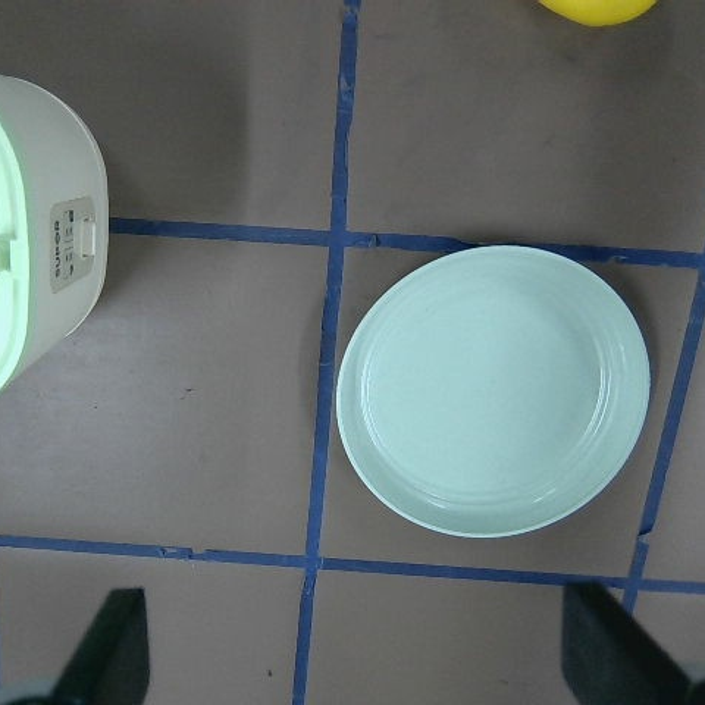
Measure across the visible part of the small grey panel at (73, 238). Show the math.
Real size ≈ 4.1 cm
Endpoints: (73, 200), (73, 281)
Size in pixels = 281 - 200 = 81 px
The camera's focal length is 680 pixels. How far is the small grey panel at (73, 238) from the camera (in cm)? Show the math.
Depth = focal length · real size / size in pixels = 680 · 4.1 / 81 = 34.4 cm
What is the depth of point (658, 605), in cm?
50.6
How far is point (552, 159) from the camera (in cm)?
41.8
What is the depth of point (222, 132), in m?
0.419
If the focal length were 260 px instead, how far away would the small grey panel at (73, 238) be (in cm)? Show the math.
Depth = focal length · real size / size in pixels = 260 · 4.1 / 81 = 13.2 cm
